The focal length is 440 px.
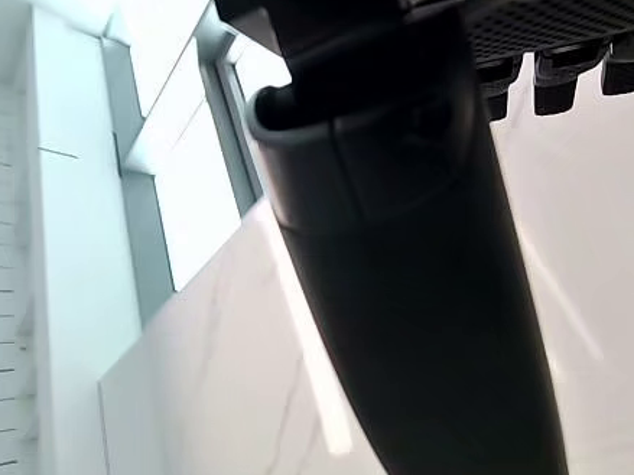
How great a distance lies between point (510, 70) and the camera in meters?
0.11

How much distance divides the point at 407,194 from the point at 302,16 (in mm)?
22

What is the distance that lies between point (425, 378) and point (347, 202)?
0.089 feet

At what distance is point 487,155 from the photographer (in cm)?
5.0

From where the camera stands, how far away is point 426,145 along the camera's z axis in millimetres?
48

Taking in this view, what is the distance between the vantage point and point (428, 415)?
0.06 meters

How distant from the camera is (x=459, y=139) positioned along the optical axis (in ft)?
0.16

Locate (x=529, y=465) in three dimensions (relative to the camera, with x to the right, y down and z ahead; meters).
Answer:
(0.032, 0.035, 0.063)

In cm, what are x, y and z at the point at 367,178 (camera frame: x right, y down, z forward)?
(0.6, -0.7, 5.0)

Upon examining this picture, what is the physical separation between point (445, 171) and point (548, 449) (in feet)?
0.15

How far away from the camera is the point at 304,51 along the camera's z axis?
0.161 ft

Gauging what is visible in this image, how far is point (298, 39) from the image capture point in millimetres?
49

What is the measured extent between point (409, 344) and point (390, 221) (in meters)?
0.02

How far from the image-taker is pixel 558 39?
0.07 metres

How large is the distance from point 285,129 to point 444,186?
0.79 inches

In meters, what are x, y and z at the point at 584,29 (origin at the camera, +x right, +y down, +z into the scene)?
(0.041, -0.032, 0.064)

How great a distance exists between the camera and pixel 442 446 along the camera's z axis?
0.06 metres
